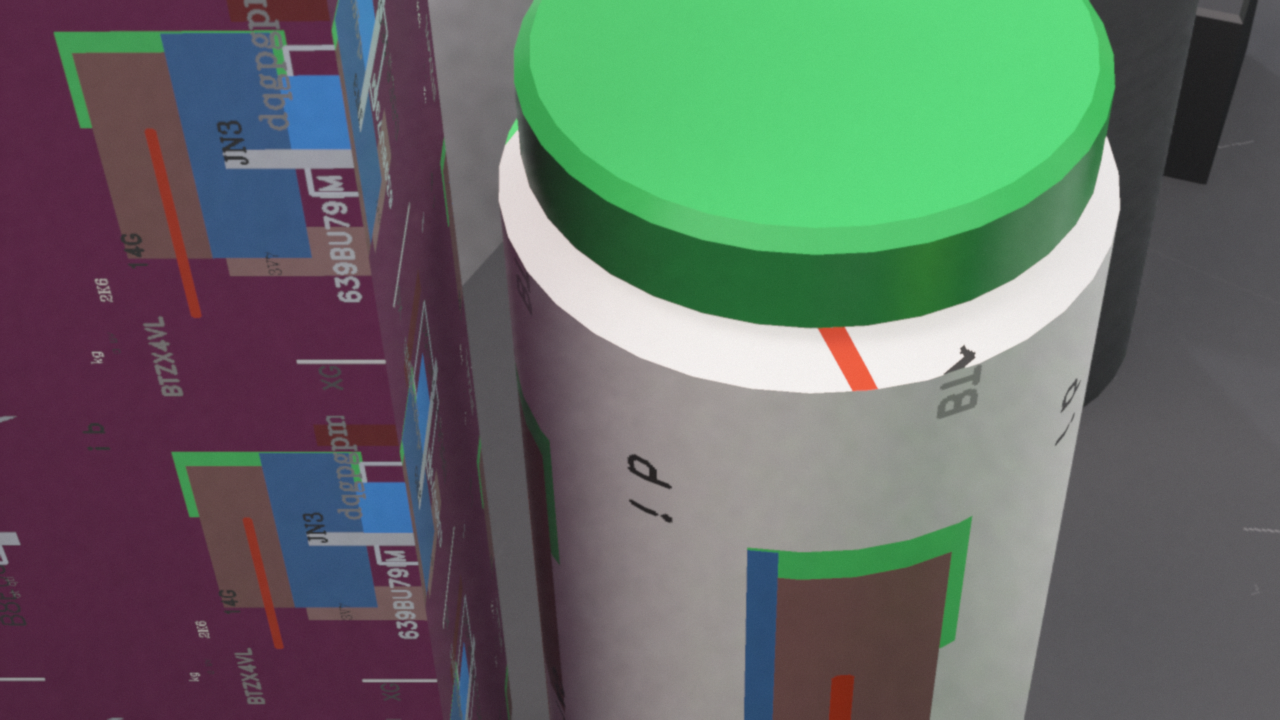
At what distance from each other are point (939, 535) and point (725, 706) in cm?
4.2

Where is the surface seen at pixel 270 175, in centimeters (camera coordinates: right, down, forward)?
(-3.6, -1.8, 19.8)

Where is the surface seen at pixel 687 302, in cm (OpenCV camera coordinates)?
(0.5, -0.6, 22.7)

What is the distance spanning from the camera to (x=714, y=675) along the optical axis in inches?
10.61

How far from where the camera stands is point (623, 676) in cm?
28.1

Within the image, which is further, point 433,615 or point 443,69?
point 443,69

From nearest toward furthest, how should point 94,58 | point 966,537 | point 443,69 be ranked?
point 94,58
point 966,537
point 443,69

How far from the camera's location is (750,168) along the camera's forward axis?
0.736 feet

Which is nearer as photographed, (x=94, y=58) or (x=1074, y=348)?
(x=94, y=58)

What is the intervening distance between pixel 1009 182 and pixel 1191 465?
0.186 m

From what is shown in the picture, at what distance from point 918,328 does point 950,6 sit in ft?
0.137

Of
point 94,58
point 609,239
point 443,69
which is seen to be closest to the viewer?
point 94,58

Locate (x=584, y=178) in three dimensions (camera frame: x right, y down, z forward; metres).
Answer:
(-0.006, -0.020, 0.226)

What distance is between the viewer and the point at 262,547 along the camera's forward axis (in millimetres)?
239

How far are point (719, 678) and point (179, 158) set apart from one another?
109 millimetres

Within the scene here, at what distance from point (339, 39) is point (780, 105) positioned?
0.061m

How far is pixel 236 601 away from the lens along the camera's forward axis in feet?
0.809

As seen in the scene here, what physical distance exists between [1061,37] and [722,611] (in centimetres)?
8.2

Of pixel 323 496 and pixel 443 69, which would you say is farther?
pixel 443 69

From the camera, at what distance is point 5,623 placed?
25.1cm

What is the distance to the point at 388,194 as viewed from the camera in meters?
0.219

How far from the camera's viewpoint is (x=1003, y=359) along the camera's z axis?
0.764 ft

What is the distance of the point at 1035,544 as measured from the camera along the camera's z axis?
0.888 ft
